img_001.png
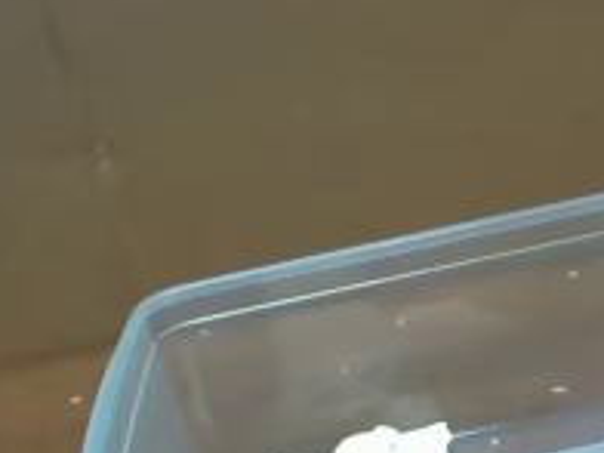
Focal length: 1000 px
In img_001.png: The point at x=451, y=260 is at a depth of 434 mm.
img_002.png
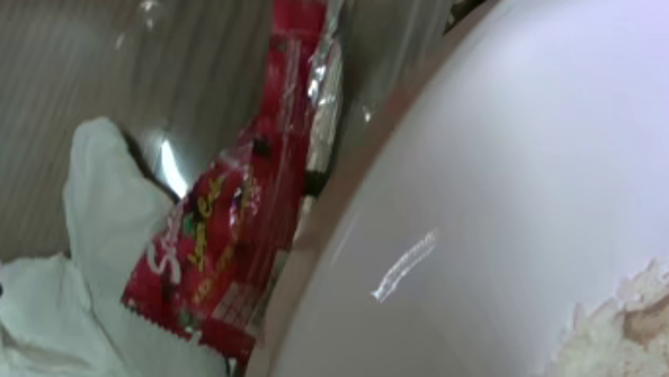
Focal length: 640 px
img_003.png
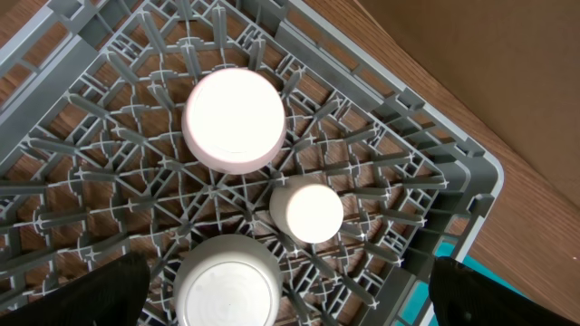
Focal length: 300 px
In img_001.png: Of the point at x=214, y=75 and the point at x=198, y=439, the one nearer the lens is the point at x=198, y=439.
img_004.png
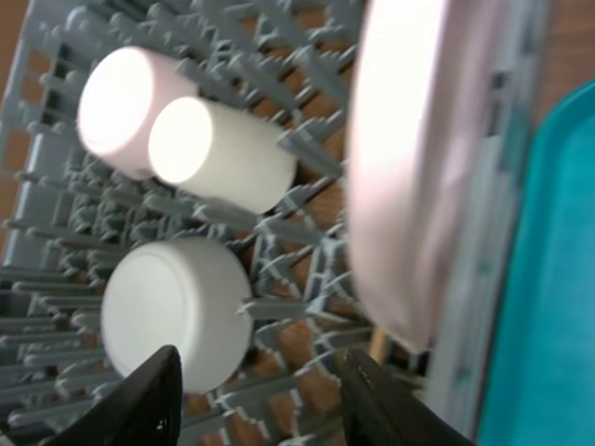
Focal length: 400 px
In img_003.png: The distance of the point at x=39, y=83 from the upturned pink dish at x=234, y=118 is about 203 mm.
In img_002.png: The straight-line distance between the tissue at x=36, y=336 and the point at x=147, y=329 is 47 mm.
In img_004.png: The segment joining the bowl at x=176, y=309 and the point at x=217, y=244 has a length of 65 mm.
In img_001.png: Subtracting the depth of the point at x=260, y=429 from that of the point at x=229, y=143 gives 150 mm.
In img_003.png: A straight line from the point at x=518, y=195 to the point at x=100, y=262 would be 611 mm long.
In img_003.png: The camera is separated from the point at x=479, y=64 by 385 mm.
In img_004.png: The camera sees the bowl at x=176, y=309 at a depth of 251 mm.
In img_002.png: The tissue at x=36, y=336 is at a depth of 236 mm.
